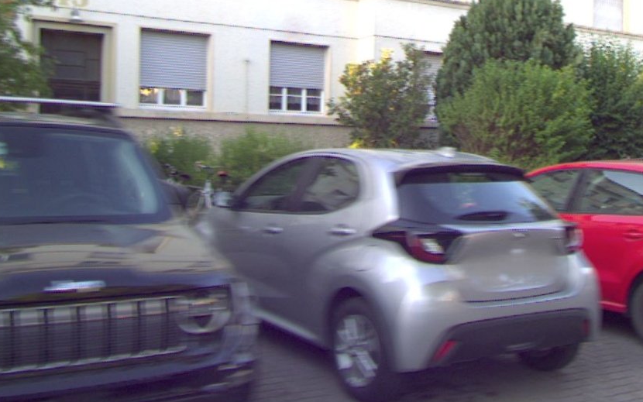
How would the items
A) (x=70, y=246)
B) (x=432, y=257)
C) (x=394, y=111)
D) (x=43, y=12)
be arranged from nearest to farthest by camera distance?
(x=70, y=246)
(x=432, y=257)
(x=43, y=12)
(x=394, y=111)

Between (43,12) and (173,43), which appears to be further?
(173,43)

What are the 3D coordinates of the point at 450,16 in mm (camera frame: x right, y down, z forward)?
(3358, -4590, 19508)

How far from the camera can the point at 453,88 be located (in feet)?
50.8

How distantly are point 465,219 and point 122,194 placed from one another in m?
2.00

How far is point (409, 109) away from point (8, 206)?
15.5 m

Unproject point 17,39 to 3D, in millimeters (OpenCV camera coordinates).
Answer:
(-4888, -2510, 12224)

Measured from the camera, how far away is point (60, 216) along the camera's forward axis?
11.8 ft

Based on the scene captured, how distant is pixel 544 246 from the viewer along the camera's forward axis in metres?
4.81

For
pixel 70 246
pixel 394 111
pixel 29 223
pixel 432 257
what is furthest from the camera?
pixel 394 111

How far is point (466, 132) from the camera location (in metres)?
14.7

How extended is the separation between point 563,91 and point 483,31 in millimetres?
2517

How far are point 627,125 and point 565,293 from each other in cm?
1233

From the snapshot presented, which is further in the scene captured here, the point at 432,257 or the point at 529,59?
the point at 529,59

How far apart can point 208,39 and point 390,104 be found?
14.2 feet

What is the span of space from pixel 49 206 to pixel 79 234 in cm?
39

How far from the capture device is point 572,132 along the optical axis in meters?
14.2

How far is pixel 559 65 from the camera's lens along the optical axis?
1385 cm

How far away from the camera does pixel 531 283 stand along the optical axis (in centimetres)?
467

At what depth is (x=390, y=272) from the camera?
4.38 metres

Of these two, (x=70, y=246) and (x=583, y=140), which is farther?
(x=583, y=140)

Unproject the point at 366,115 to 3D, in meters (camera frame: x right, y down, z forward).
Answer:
(1.04, -1.94, 17.72)

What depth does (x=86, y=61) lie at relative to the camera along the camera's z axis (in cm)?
1648
